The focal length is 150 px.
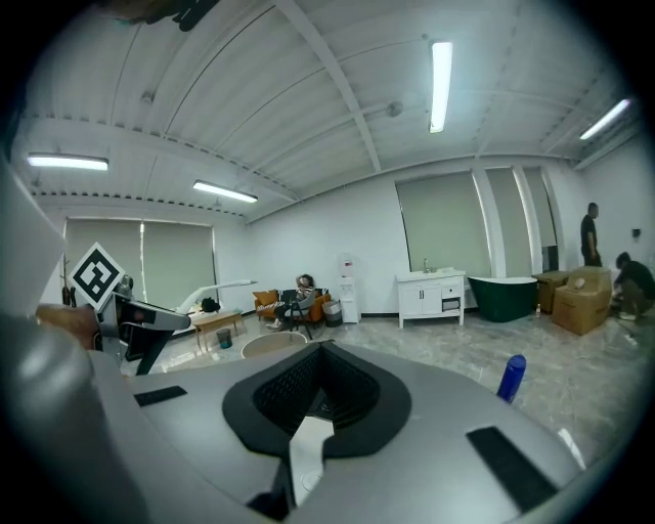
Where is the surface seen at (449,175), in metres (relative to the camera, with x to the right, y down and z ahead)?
(2.265, -1.653, 2.102)

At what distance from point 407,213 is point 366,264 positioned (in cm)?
120.3

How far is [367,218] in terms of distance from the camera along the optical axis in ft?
9.048

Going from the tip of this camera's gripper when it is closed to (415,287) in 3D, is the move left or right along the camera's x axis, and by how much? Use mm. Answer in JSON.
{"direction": "right", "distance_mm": 1320}

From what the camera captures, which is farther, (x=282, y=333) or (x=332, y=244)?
(x=332, y=244)

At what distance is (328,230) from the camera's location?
3.117 metres

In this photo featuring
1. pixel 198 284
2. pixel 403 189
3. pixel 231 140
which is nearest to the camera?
pixel 231 140

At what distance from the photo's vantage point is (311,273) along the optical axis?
3.325m

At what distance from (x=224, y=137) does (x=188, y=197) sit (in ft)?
5.914

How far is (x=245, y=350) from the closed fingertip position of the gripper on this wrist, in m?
1.507

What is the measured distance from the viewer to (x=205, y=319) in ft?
7.205

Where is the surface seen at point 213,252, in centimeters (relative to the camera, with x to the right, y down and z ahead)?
(-271.2, -35.7, 330.2)

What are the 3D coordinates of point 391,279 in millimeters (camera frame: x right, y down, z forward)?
(1197, 235, 2630)

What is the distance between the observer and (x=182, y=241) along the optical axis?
269.1cm

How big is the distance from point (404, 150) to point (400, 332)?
9.465 feet

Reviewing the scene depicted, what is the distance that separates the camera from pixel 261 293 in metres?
3.351

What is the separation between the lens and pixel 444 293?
185.6 centimetres

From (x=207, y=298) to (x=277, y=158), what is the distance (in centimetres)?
326.7

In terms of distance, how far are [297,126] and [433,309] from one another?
9.942 feet

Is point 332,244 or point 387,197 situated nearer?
point 387,197

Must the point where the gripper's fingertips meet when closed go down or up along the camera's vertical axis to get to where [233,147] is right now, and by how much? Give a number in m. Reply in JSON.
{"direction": "up", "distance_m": 1.631}

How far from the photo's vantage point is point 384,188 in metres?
2.593

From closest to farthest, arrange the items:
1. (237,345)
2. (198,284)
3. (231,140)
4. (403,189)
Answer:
(231,140) < (237,345) < (403,189) < (198,284)

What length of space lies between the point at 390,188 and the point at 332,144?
132.3 centimetres

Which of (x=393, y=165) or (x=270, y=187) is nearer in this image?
(x=393, y=165)

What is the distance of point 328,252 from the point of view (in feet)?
10.296

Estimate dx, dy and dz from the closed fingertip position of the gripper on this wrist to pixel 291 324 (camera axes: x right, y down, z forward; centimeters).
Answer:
(-48.9, 81.4, 209.2)
